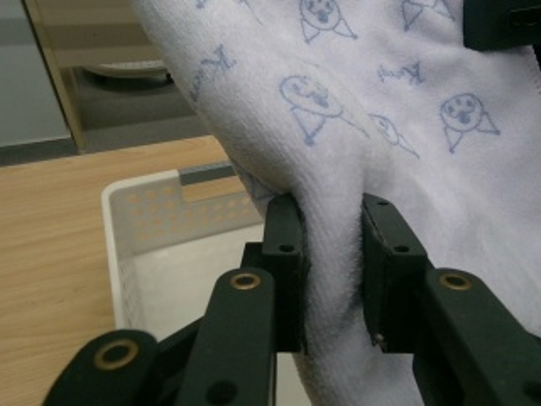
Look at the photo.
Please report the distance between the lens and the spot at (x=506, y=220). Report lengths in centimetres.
about 15.2cm

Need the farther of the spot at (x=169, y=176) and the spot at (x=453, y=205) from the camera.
the spot at (x=169, y=176)

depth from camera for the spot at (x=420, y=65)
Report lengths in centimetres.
about 15.7cm

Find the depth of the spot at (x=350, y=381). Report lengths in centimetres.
about 8.7cm

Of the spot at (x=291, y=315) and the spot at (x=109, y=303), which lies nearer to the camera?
the spot at (x=291, y=315)

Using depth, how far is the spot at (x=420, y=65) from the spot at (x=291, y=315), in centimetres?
about 13.1cm

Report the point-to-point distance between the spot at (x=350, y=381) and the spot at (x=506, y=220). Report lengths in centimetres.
about 11.1cm

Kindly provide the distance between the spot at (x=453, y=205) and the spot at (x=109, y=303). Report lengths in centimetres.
about 29.8cm

